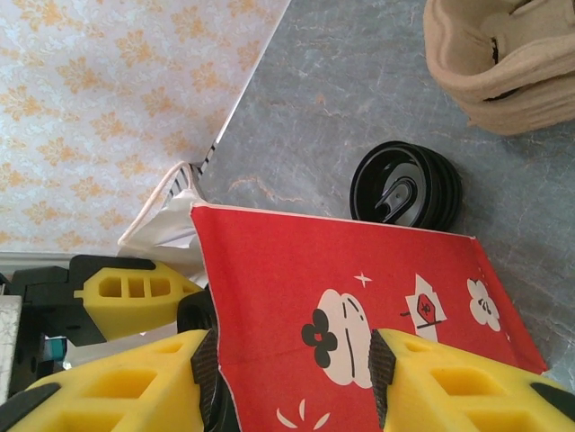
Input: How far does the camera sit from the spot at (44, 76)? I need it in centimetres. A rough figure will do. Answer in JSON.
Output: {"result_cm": 51}
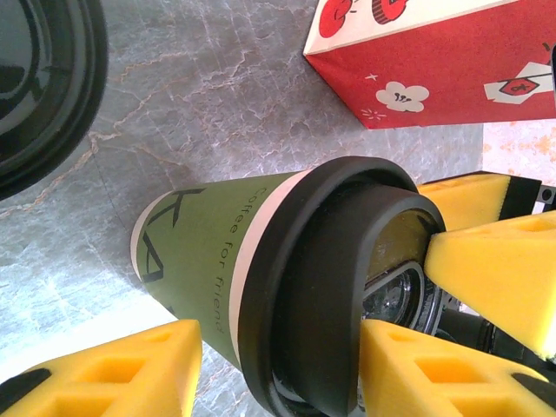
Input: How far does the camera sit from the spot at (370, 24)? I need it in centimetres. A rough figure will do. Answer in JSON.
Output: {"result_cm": 22}
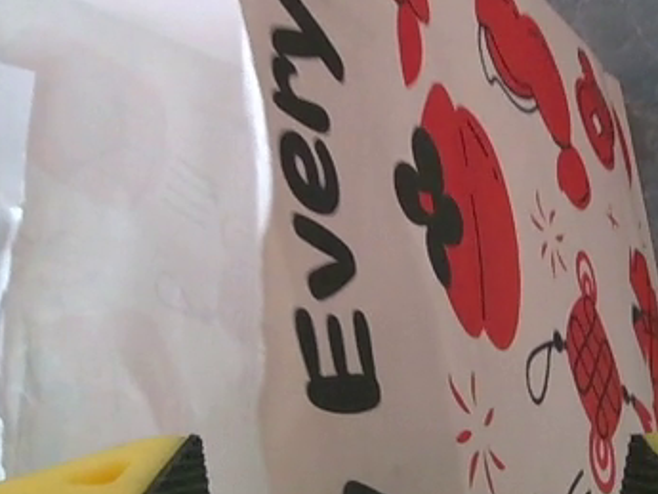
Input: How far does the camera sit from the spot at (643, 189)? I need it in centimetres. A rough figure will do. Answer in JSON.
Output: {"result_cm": 31}
